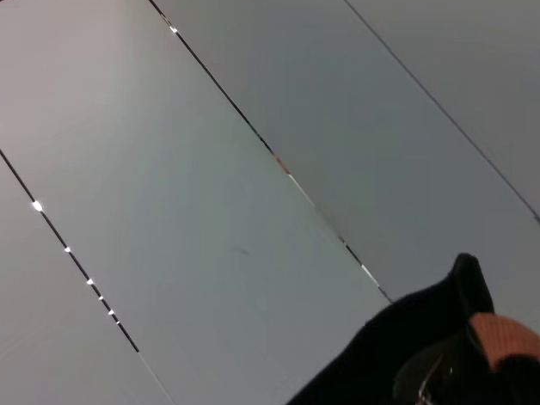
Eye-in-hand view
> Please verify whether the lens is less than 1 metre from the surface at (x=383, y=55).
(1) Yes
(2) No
(1) Yes
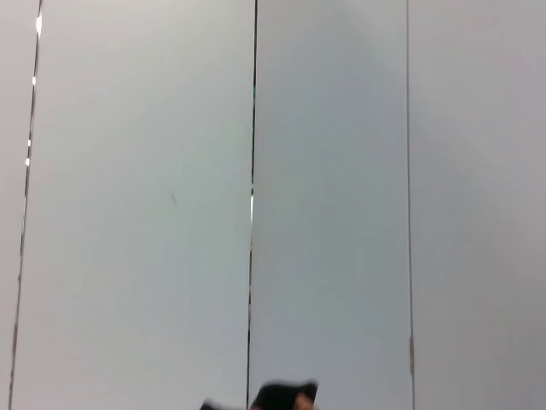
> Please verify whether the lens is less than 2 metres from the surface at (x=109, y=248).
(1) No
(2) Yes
(2) Yes
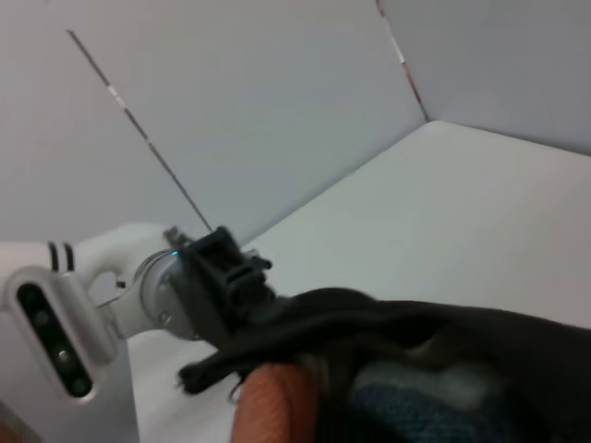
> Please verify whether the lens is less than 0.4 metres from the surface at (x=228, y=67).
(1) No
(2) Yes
(1) No
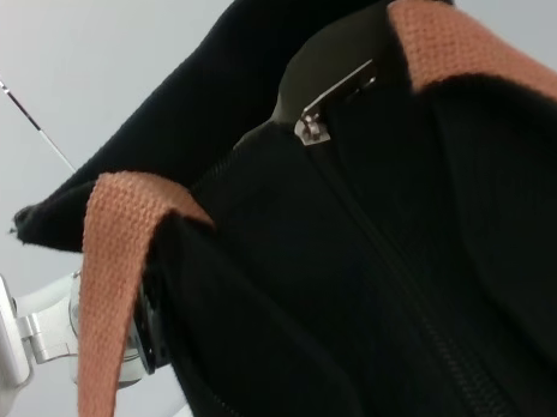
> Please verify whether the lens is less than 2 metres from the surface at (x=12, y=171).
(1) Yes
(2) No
(1) Yes
